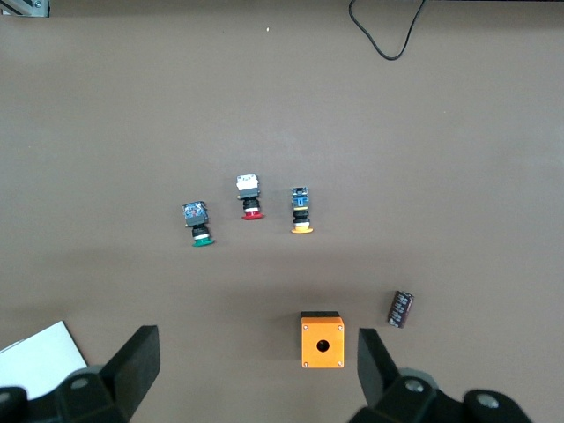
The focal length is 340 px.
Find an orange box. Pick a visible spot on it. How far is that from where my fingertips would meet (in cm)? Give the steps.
Where the fingertips would meet: pixel (261, 337), depth ≈ 16.4 cm
Orange box: pixel (322, 326), depth ≈ 58.1 cm
Ahead = object depth − fingertip depth = 58.1 − 16.4 = 41.7 cm
Right of the fingertips ≈ 7.5 cm
Down from the fingertips ≈ 13.4 cm
Distance = √(ahead² + right² + down²) = √(41.7² + 7.5² + 13.4²) = 44.4 cm
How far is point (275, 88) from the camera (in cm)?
61.6
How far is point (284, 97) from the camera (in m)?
0.617
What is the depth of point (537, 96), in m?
0.611
